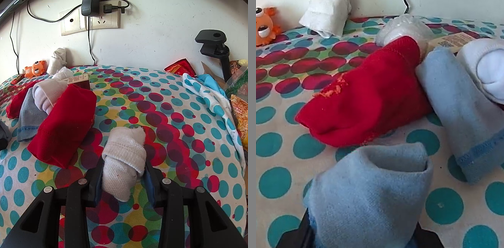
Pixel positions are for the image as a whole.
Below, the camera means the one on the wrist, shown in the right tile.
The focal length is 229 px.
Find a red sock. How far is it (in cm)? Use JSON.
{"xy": [366, 101], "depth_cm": 13.3}
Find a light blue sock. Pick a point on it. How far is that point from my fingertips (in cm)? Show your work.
Where the fingertips would meet: at (358, 209), depth ≈ 13.1 cm
Light blue sock: at (372, 210), depth ≈ 8.1 cm
Ahead = object depth - fingertip depth = 8.1 - 13.1 = -5.0 cm
Right of the fingertips ≈ 0.5 cm
Down from the fingertips ≈ -1.3 cm
Straight-line distance = √(ahead² + right² + down²) = √((-5.0)² + 0.5² + (-1.3)²) = 5.2 cm
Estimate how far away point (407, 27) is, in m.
0.20
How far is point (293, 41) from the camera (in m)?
0.28
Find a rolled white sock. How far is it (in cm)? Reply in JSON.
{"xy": [327, 4], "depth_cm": 23.8}
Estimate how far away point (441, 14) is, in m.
0.31
